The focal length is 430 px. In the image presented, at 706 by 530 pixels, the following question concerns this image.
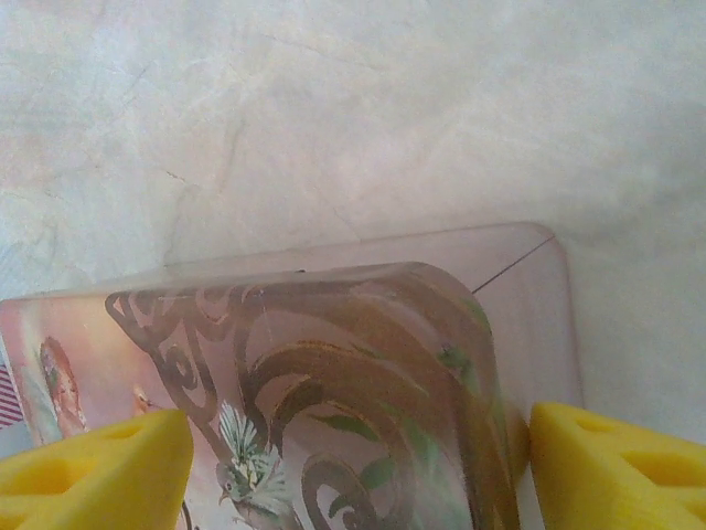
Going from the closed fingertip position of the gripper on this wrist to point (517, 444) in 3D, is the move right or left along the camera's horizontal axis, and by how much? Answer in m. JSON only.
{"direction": "right", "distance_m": 0.032}

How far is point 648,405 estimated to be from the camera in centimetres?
12.5

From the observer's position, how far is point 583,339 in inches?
5.21

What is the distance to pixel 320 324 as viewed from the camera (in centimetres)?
8.0

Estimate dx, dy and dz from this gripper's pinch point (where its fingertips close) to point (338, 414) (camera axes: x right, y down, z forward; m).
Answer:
(-0.003, -0.007, -0.011)

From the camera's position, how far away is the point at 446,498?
7.2 centimetres

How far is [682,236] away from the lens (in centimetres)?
11.2

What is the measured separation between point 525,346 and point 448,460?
3.9cm

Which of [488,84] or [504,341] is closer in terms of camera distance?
[504,341]

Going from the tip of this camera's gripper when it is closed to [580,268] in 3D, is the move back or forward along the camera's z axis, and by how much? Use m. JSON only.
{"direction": "forward", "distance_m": 0.036}

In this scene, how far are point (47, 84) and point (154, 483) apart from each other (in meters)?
0.344

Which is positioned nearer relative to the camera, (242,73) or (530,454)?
(530,454)

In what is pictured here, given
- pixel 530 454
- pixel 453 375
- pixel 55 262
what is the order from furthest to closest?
pixel 55 262 > pixel 530 454 > pixel 453 375

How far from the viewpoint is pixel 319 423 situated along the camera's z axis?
3.38 inches

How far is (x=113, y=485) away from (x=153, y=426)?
0.015 meters

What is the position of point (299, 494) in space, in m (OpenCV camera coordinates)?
(-0.011, 0.050, 0.094)

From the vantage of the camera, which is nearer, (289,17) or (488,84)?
(488,84)

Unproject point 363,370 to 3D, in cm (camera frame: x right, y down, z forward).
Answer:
(0.3, 1.8, 7.6)

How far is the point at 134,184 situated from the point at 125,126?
35mm

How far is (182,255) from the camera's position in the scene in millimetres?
256

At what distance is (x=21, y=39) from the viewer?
323 millimetres

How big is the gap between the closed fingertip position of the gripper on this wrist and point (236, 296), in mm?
38

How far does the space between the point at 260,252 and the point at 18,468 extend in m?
0.150

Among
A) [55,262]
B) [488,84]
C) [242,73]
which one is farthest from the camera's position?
[55,262]

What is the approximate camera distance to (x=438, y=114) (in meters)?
0.144

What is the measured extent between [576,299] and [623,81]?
0.202 feet

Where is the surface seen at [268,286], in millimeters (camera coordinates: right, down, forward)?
(-16, 4, 90)
